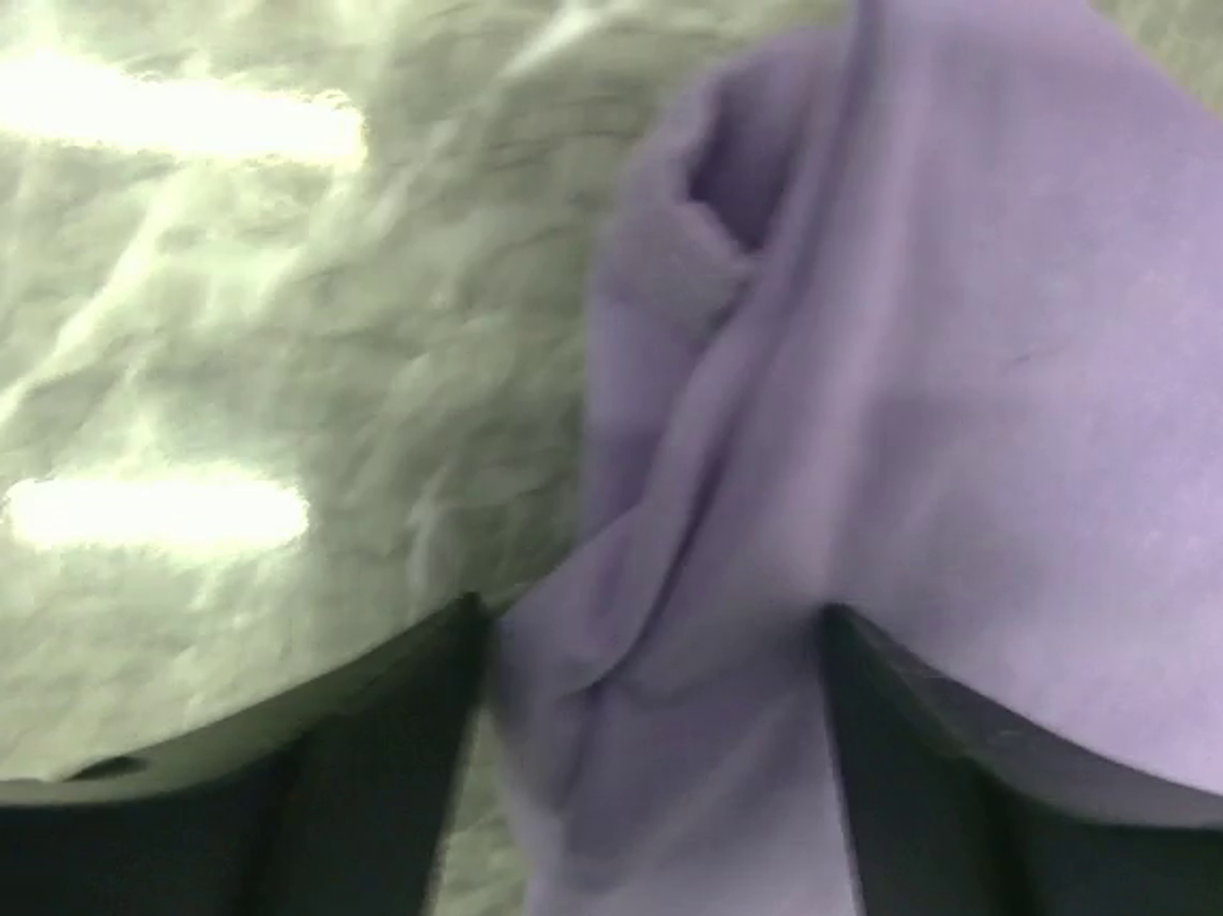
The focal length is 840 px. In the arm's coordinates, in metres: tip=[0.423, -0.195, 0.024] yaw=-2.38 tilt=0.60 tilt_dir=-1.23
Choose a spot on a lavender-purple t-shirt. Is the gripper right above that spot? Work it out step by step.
Lavender-purple t-shirt: at (979, 352)
Where the gripper would land: (650, 620)
Gap right in the picture ≈ 0.052 m
Gap up in the picture ≈ 0.047 m
Picture right, in the arm's axes = (cos(yaw), sin(yaw)) = (cos(-2.38), sin(-2.38)) = (-0.724, -0.690)
Picture up, in the arm's axes = (-sin(yaw), cos(yaw)) = (0.690, -0.724)
Move = gap right × picture right + gap up × picture up = 0.052 × (-0.724, -0.690) + 0.047 × (0.690, -0.724) = (-0.005, -0.070) m
Goal = tip + move = (0.423, -0.195) + (-0.005, -0.070) = (0.418, -0.265) m
Distance to move = √((-0.005)² + (-0.070)²) = 0.070 m
Lined up (within 0.02 m)? 0.070 ≥ 0.02, so no
